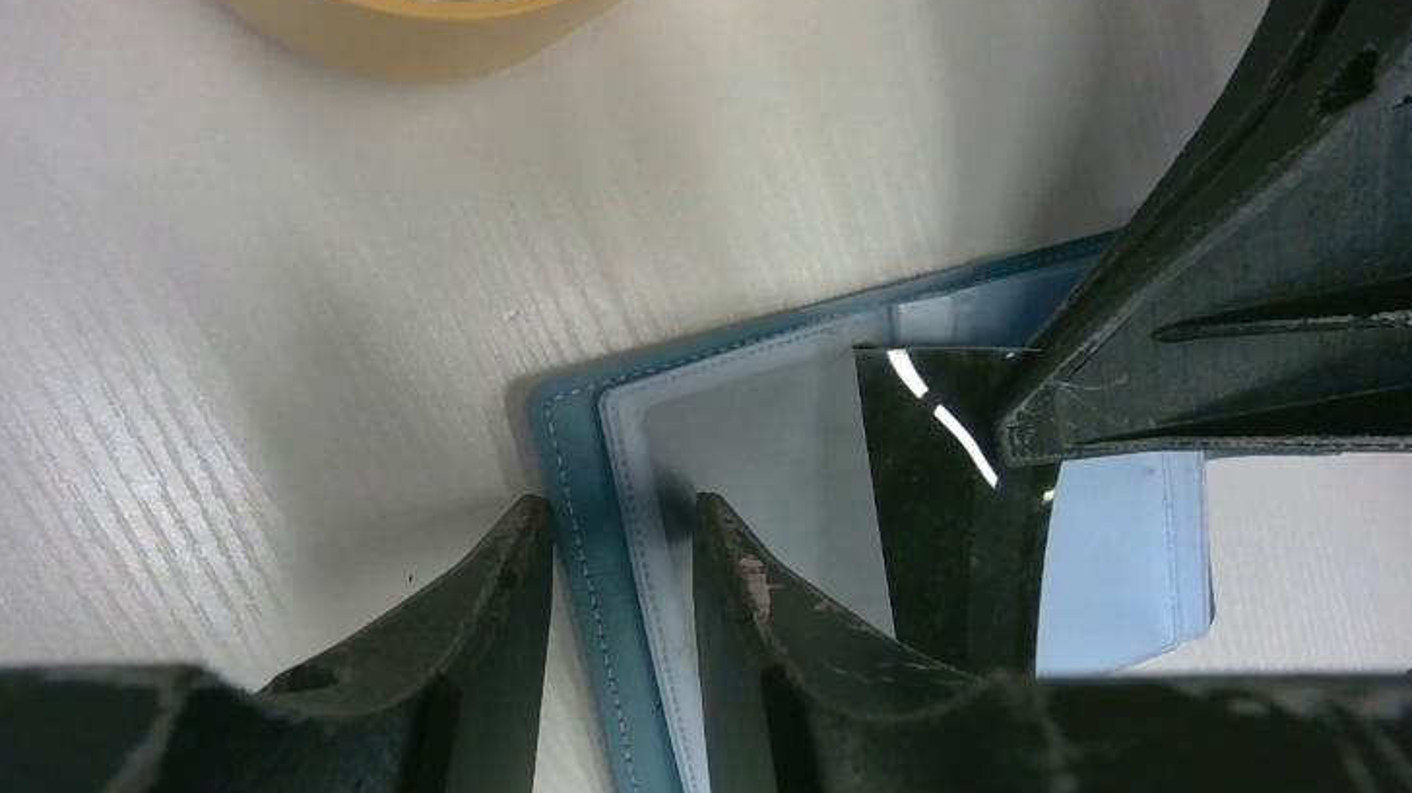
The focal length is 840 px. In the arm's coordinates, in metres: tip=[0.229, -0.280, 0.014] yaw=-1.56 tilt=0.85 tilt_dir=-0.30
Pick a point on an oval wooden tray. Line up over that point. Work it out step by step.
Oval wooden tray: at (381, 33)
Spot straight below the gripper: (613, 509)
Offset right in the image: about -0.040 m
Offset up in the image: about 0.069 m
Image right, in the arm's axes = (cos(yaw), sin(yaw)) = (cos(-1.56), sin(-1.56)) = (0.011, -1.000)
Image up, in the arm's axes = (-sin(yaw), cos(yaw)) = (1.000, 0.011)
Move = offset right * image right + offset up * image up = -0.040 * (0.011, -1.000) + 0.069 * (1.000, 0.011) = (0.069, 0.041) m
Goal = tip + move = (0.229, -0.280) + (0.069, 0.041) = (0.298, -0.239) m
Distance to move = sqrt(0.069^2 + 0.041^2) = 0.080 m
Lined up before moving (within 0.02 m)? 0.080 >= 0.02, so no
